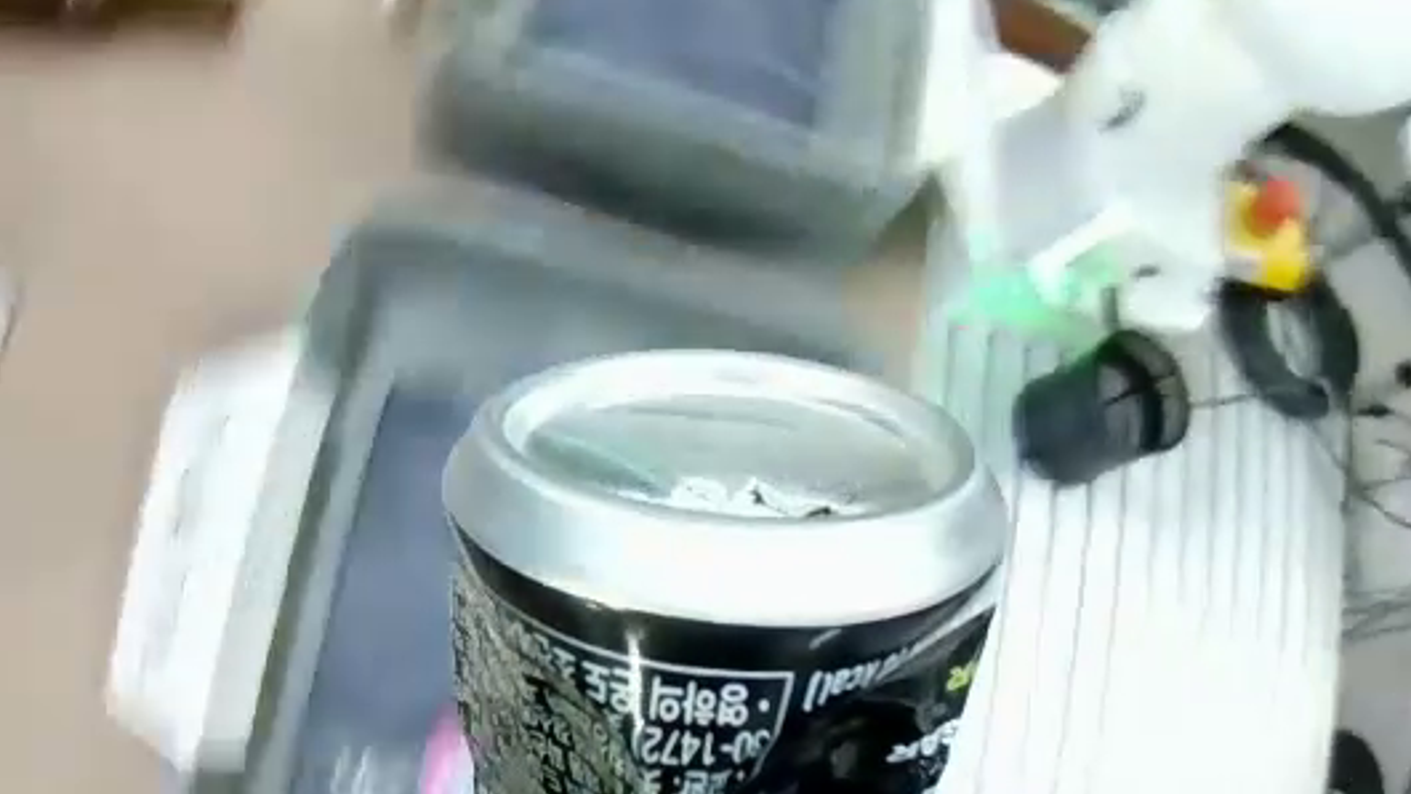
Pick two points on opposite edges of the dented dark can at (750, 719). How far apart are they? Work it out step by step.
Real size ~ 5.3 cm
Endpoints: (464, 730), (962, 711)
Size in the image = sqrt((962 - 464)**2 + (730 - 711)**2) = 498 px
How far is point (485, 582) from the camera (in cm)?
9.1
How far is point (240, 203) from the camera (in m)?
0.426
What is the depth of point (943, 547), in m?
0.084
